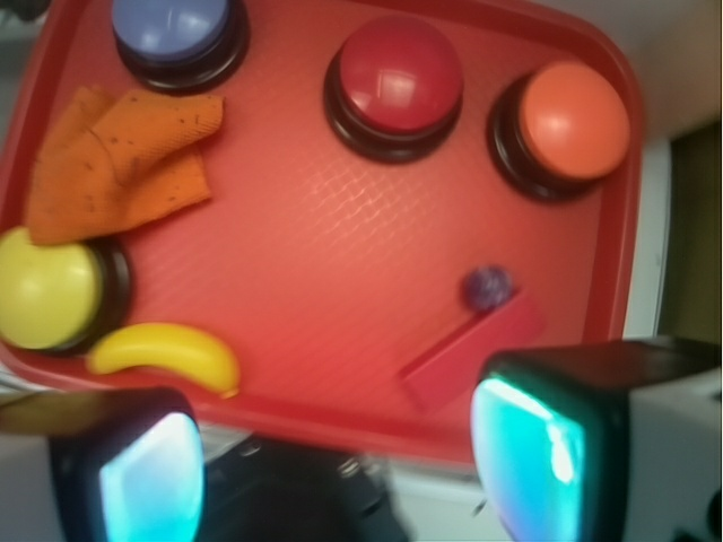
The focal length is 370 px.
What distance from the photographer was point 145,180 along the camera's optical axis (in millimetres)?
211

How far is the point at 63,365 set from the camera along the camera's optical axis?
0.716ft

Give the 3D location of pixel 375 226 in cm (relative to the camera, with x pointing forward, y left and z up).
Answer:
(23.3, -2.0, 3.1)

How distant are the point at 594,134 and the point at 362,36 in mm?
145

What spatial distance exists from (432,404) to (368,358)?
4.7cm

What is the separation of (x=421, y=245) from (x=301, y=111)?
0.12 m

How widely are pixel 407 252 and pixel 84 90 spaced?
0.706ft

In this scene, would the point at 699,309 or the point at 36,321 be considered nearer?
the point at 36,321

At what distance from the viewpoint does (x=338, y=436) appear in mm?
218

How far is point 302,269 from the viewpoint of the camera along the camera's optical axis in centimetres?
23.0

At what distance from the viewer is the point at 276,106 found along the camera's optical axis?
23.4 cm

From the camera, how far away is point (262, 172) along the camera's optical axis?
0.758 ft

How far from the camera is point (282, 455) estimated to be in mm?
217

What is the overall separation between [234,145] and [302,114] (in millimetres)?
47

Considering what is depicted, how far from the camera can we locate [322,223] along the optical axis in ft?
0.76

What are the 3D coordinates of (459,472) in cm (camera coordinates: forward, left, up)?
(23.0, -7.3, -12.4)

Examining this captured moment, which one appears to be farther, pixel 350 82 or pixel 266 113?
pixel 266 113

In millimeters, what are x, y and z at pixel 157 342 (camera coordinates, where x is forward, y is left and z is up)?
(210, 106, -38)

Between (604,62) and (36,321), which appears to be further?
(604,62)

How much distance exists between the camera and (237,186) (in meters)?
0.23

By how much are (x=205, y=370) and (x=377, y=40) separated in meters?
0.21
